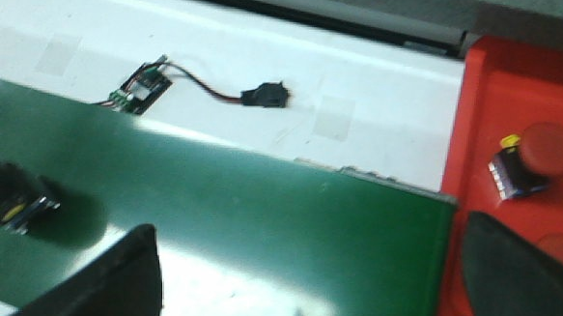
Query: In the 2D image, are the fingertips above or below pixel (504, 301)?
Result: The fingertips appear above pixel (504, 301) in the 2D image.
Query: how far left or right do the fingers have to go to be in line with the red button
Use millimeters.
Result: The left/right displacement of the red button relative to the tool tip is 152 millimetres right.
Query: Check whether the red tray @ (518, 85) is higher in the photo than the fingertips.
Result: Yes.
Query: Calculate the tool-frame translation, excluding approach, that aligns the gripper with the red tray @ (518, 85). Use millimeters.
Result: The sideways and vertical offset from the gripper's axis to the red tray @ (518, 85) is 177 millimetres right and 41 millimetres down.
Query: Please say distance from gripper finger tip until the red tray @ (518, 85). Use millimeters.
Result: From the end effector fingertips to the red tray it is 351 millimetres.
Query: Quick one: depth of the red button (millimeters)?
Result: The distance from the camera to the red button comes out to 305 millimetres.
